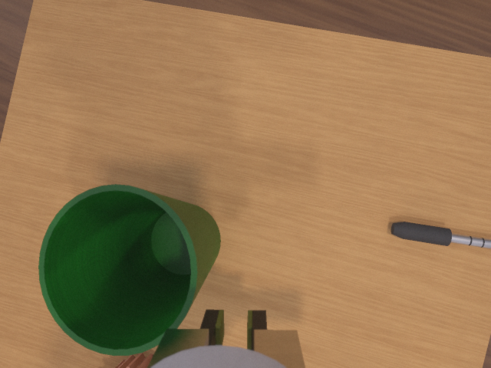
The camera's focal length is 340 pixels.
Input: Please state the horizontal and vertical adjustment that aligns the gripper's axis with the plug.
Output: right 12.7 cm and up 2.4 cm
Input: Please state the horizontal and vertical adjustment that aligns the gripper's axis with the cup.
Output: left 7.7 cm and up 0.4 cm
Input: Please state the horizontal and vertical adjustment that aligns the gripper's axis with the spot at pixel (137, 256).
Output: left 7.5 cm and up 0.5 cm
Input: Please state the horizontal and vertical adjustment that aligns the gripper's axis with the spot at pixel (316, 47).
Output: right 5.3 cm and up 15.6 cm
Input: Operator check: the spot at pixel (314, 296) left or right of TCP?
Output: right
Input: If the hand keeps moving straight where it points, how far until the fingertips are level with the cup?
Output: about 6.4 cm
